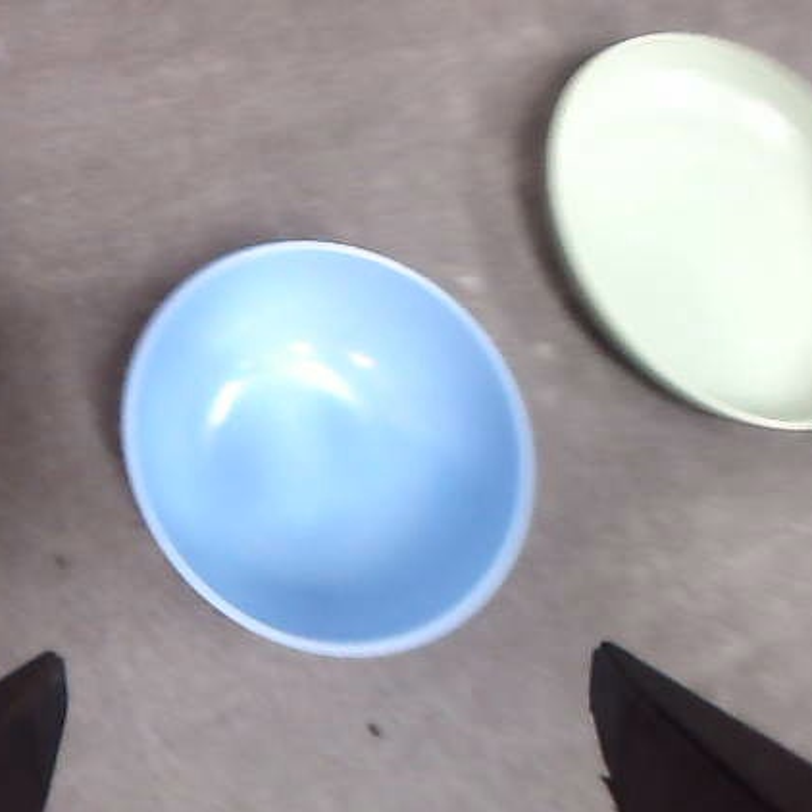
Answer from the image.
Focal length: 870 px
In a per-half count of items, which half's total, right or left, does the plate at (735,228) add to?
right
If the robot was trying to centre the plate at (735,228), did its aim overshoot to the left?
yes
